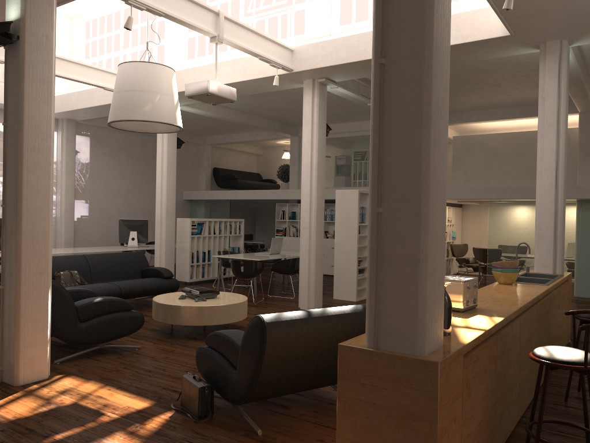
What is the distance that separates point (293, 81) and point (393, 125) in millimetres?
8453

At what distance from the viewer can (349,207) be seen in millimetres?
12456

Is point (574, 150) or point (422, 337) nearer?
point (422, 337)

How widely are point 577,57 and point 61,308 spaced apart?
984 centimetres

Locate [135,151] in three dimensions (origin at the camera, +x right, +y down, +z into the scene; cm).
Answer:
(-596, -260, 1911)

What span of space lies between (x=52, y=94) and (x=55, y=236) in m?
11.7

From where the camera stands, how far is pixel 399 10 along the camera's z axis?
10.6 feet

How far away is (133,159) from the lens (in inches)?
750

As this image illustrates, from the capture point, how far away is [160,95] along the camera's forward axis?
363 inches

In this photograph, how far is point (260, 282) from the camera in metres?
15.4

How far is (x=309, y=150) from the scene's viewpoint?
11077 millimetres

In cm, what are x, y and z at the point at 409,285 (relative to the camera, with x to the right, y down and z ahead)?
(71, 40, 317)

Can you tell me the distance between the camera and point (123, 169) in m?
18.7

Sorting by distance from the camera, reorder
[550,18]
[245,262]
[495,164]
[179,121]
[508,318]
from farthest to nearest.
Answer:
[495,164] → [245,262] → [179,121] → [550,18] → [508,318]

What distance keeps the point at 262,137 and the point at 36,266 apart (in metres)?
14.6

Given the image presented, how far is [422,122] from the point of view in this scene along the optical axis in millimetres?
3134

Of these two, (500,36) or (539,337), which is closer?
(539,337)

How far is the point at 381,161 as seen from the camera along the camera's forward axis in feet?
10.8

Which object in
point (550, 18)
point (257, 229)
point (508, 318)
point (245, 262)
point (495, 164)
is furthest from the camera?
point (257, 229)

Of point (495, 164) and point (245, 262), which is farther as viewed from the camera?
point (495, 164)

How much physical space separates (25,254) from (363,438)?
4.49 meters

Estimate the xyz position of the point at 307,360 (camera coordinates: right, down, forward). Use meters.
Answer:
(0.12, 1.30, 4.78)

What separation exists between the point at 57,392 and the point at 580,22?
865 centimetres
